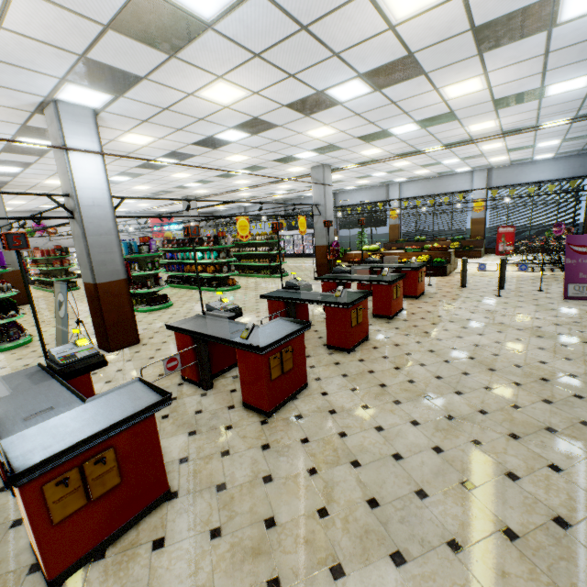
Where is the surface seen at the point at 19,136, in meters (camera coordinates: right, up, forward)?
(-6.52, 3.74, 6.98)

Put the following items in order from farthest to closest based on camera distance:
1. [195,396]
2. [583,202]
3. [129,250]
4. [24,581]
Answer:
[583,202] > [129,250] > [195,396] > [24,581]

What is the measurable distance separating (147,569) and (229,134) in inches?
340

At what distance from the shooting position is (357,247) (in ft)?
74.1

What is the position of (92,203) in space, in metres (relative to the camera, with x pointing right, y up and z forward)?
(-4.10, 1.84, 5.98)

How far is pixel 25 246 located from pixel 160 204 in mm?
21048

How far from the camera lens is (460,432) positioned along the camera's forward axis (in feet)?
10.7

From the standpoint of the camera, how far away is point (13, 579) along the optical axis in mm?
2148

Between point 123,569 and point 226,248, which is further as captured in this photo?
point 226,248

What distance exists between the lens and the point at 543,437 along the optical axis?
311 centimetres

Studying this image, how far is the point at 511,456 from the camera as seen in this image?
114 inches

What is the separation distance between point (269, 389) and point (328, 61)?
5.24m

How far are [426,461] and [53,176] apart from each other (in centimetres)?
1462

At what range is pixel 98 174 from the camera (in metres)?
6.03

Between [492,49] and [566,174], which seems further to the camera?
[566,174]

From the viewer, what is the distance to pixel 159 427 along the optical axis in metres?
3.76

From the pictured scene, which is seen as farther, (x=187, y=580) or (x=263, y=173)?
(x=263, y=173)

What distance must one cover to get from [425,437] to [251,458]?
191 cm

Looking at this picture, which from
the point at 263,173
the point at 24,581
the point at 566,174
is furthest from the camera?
the point at 566,174

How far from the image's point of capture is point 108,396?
270 centimetres

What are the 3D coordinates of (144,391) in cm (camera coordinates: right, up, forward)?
(-141, -93, 278)

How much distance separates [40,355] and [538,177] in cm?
2257

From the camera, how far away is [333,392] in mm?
4266
